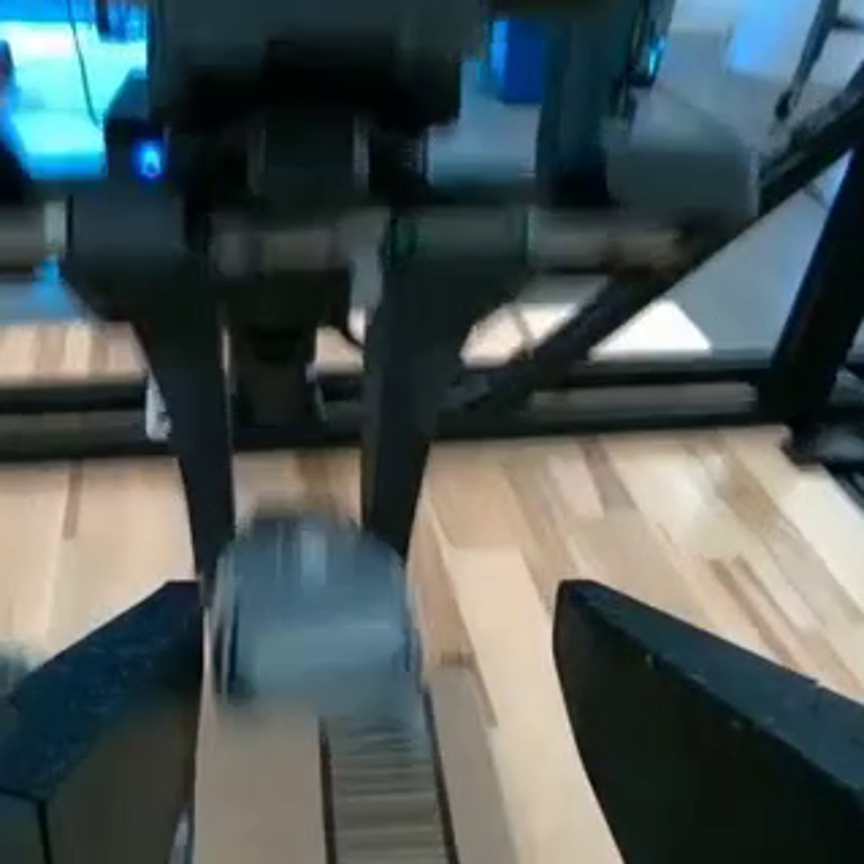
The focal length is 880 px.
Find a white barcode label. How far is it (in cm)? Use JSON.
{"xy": [391, 822], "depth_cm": 26.3}
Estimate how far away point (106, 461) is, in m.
0.570
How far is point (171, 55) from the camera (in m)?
0.153
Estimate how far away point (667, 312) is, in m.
0.730
